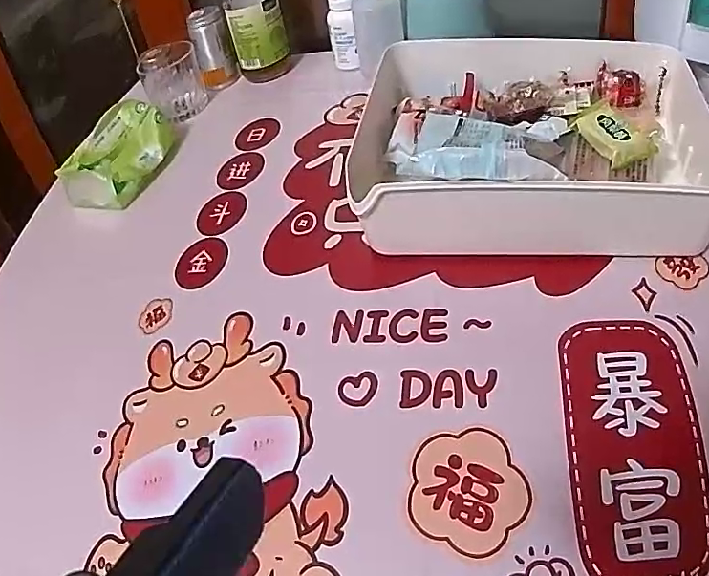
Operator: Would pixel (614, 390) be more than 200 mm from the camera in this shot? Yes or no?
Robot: yes
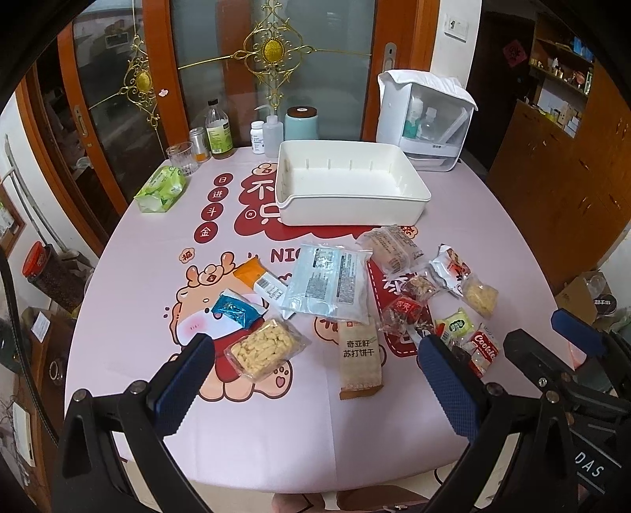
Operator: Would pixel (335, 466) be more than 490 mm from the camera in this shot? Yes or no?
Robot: no
